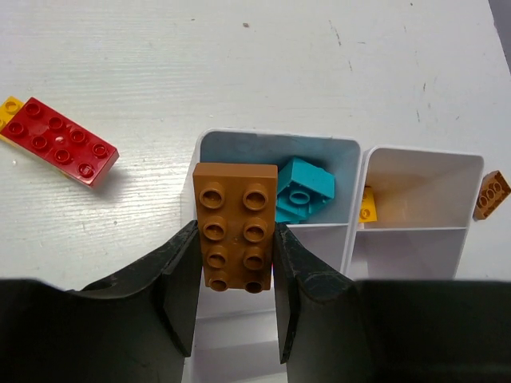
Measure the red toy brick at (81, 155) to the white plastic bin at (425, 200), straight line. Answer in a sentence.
The direct distance between the red toy brick at (81, 155) and the white plastic bin at (425, 200) works out to 260mm.

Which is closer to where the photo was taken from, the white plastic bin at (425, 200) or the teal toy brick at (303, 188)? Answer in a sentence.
Of the white plastic bin at (425, 200) and the teal toy brick at (303, 188), the one in front from the camera's view is the teal toy brick.

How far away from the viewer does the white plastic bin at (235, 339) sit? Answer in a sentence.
Along the camera's viewing axis, the white plastic bin at (235, 339) is 269mm out.

